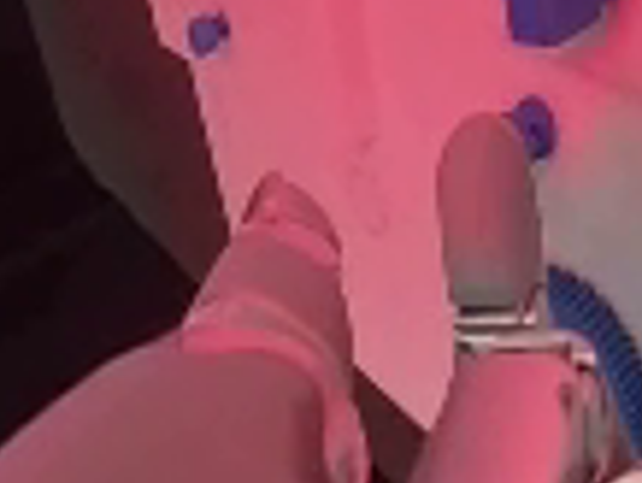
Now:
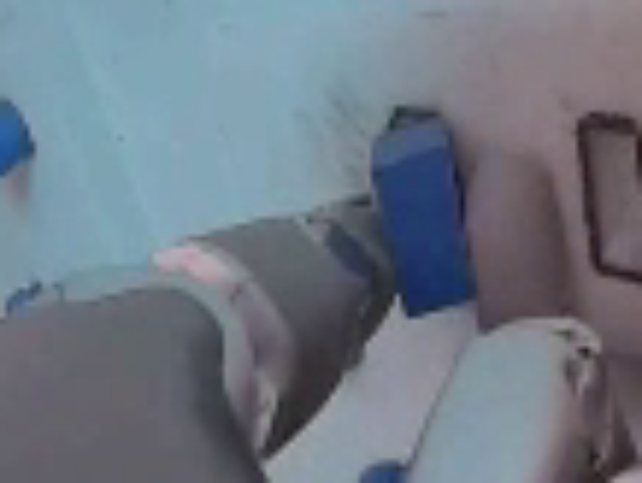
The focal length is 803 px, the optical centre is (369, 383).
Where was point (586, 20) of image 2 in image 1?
out of view
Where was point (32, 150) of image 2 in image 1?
out of view
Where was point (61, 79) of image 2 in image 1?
out of view
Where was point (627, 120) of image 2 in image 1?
out of view
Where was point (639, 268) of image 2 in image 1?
out of view
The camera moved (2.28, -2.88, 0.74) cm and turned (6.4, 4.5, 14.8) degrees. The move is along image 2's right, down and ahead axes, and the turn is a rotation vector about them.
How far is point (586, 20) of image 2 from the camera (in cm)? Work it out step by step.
In image 1: out of view, so can't triangulate
Depth ≈ 10.4 cm
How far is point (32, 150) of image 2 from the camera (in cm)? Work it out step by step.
In image 1: out of view, so can't triangulate
Depth ≈ 22.1 cm
